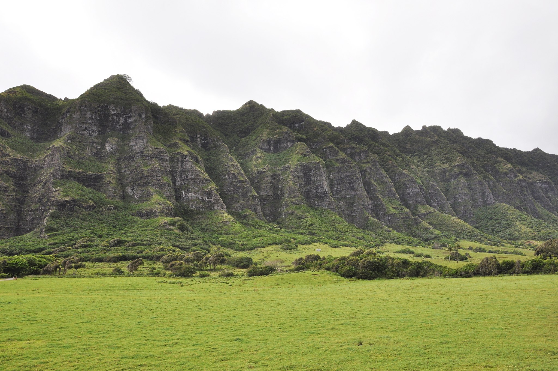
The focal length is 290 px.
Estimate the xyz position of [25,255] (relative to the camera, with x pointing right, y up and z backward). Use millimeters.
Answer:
(-62495, -17246, -71375)

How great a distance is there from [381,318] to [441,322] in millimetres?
4692

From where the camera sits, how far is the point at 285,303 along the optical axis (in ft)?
110

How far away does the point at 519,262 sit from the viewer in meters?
55.2

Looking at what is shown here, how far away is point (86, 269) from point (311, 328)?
63462 mm

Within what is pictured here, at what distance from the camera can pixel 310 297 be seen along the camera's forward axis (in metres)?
37.2

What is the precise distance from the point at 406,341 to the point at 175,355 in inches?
591

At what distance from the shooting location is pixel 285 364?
53.0 ft

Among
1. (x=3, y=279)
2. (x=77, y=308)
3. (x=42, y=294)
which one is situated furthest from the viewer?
(x=3, y=279)

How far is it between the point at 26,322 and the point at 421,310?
1377 inches

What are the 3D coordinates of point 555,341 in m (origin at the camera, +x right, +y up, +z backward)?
(17.10, -9.64, -17.88)

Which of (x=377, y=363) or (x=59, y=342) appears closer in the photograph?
(x=377, y=363)

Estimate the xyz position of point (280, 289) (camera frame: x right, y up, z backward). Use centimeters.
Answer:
(28, -1632, -4553)

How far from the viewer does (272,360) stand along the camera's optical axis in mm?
16875

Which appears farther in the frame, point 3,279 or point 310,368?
point 3,279

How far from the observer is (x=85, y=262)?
74.8 m

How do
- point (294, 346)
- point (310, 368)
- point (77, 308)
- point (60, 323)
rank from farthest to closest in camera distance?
point (77, 308) > point (60, 323) > point (294, 346) > point (310, 368)

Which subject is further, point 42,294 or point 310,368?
point 42,294

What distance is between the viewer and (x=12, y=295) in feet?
119

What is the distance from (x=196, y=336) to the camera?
2150cm

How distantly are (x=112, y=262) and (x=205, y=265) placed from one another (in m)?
26.1

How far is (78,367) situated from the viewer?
1581 centimetres

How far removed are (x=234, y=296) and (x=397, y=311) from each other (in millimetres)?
20303
